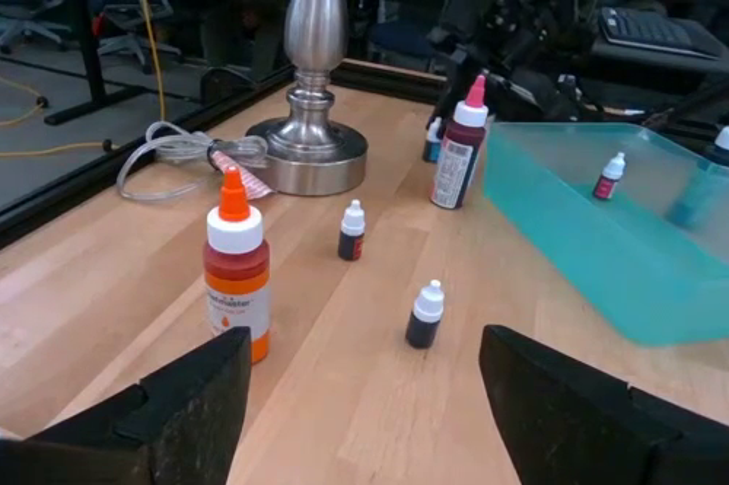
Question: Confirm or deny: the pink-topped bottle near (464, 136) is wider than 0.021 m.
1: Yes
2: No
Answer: 1

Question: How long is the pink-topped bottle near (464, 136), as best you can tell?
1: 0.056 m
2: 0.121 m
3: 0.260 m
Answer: 2

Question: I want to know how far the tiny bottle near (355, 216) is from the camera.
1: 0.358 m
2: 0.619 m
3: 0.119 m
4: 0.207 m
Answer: 1

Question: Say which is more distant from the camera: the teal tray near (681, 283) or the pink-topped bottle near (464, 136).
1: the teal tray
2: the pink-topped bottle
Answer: 2

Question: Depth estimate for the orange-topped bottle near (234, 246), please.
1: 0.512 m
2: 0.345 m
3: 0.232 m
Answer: 3

